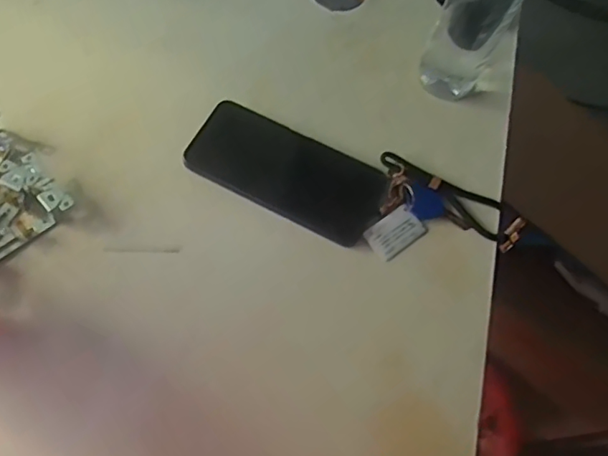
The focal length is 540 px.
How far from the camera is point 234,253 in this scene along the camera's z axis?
434 millimetres

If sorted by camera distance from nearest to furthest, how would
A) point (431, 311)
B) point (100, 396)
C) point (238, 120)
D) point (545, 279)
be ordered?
point (100, 396) < point (431, 311) < point (238, 120) < point (545, 279)

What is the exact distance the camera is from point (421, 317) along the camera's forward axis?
41.9 centimetres

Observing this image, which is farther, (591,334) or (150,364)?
(591,334)

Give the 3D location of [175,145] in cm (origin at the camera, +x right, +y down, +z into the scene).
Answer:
(-11.1, -7.1, 46.4)

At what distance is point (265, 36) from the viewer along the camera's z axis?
529mm

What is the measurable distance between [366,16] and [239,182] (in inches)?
9.16

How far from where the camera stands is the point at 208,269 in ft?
1.404

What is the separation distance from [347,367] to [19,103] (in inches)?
14.06

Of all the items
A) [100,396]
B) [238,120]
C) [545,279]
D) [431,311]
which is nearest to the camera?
[100,396]

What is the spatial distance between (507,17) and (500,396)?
73.1cm

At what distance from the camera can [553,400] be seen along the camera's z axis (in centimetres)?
97.0

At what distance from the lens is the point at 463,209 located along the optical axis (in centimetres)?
47.7

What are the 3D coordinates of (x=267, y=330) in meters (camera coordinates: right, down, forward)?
(-0.028, 0.079, 0.418)

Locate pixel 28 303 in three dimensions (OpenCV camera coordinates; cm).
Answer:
(-20.8, 5.7, 39.7)

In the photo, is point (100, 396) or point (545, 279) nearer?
point (100, 396)

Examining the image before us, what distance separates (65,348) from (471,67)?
403 mm

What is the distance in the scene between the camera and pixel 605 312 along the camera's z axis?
34.04 inches

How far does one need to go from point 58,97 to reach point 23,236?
0.129m

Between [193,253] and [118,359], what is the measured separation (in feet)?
0.322

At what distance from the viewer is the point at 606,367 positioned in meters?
0.893

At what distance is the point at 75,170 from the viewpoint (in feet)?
1.493

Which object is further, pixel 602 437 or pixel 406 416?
pixel 602 437
